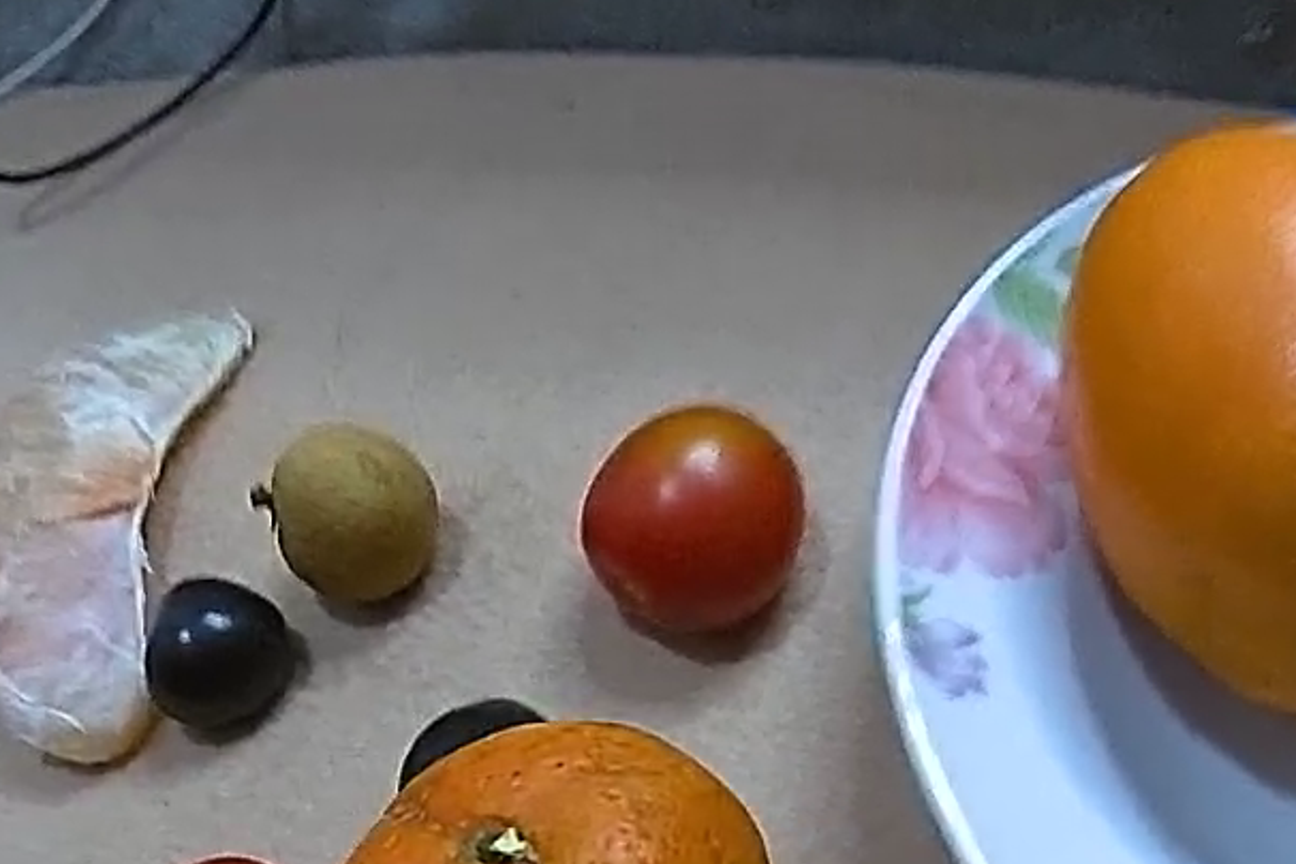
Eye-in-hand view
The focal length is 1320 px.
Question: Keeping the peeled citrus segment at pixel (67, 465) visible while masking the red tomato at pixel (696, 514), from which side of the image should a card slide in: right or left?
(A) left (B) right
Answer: B

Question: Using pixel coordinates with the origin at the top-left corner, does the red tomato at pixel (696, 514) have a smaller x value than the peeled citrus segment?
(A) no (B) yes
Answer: A

